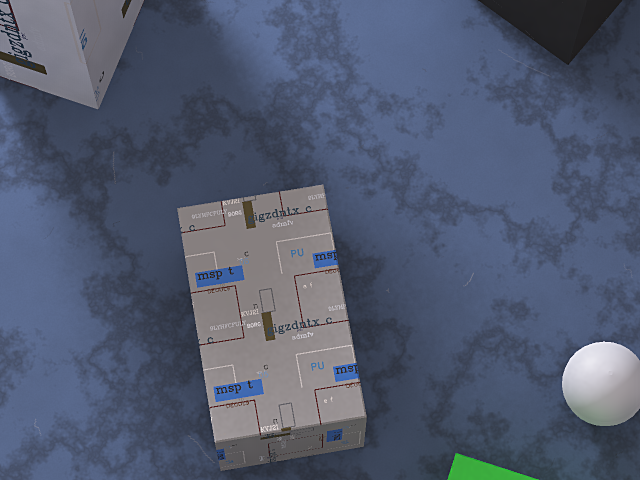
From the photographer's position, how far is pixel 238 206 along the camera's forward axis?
3.295ft

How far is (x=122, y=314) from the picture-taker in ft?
3.456

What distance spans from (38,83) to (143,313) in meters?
0.140

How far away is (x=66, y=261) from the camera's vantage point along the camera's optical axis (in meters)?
1.063

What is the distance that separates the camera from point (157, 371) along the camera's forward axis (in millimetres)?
1043

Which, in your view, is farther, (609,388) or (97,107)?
(97,107)

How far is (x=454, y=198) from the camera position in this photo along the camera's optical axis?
107.5 centimetres

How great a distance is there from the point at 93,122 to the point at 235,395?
19.8cm

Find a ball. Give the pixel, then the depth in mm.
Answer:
(603,383), 999 mm

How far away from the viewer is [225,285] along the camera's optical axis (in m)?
0.991

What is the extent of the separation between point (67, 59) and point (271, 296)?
0.549ft

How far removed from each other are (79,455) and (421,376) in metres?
0.181

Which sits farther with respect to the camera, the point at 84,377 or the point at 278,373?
the point at 84,377

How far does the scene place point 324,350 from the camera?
0.980m

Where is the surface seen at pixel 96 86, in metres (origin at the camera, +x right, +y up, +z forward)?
(-0.119, 0.082, 1.069)

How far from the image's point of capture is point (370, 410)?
1.037 metres

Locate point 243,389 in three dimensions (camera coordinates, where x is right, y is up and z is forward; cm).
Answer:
(-3.7, -7.2, 97.4)
